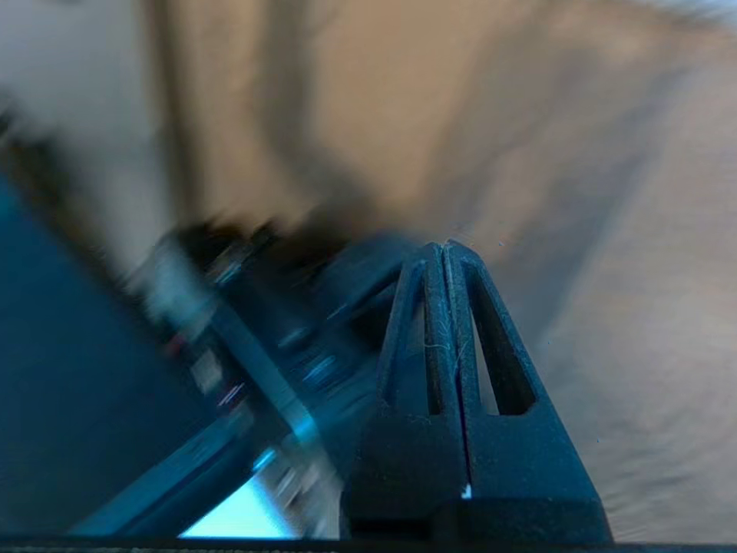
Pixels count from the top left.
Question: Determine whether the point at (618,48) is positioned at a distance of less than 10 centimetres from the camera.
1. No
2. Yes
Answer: 1.

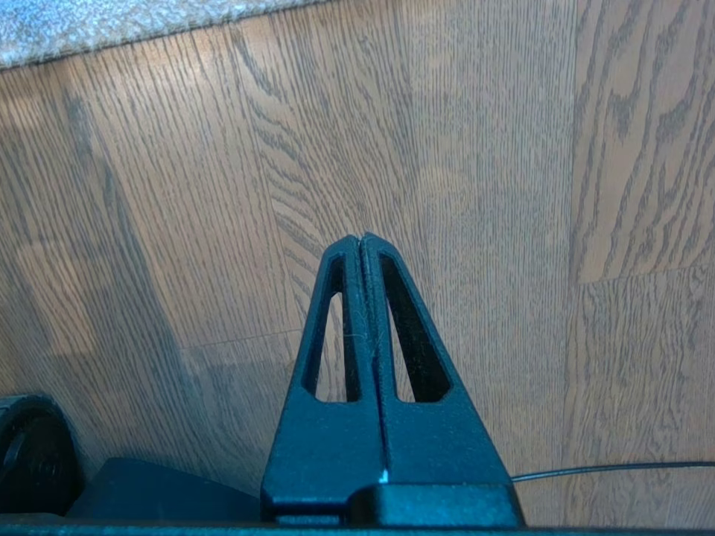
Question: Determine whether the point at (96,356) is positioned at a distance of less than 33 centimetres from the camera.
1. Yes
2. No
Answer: 2.

